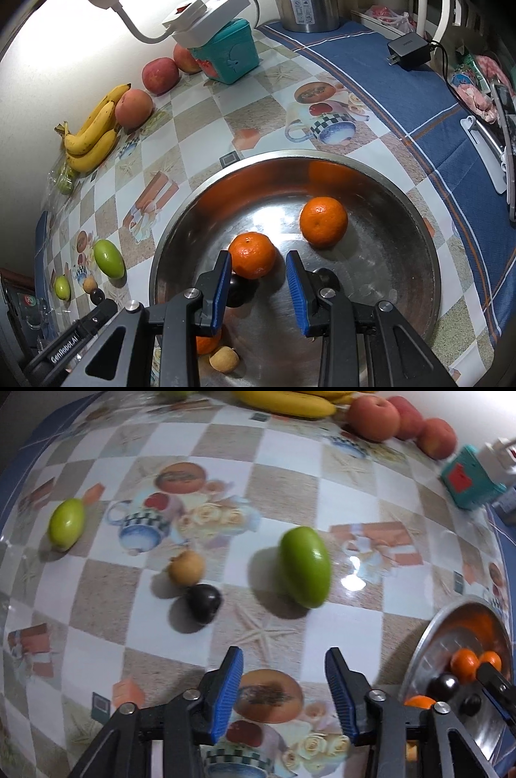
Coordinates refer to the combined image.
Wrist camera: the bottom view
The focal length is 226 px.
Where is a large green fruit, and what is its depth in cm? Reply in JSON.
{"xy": [306, 567], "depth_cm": 14.2}
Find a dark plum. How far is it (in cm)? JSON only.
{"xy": [203, 604], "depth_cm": 13.7}
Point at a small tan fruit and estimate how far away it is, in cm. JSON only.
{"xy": [186, 568], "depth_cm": 13.8}
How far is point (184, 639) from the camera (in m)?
0.147
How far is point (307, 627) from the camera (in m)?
0.165
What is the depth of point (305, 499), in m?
0.193
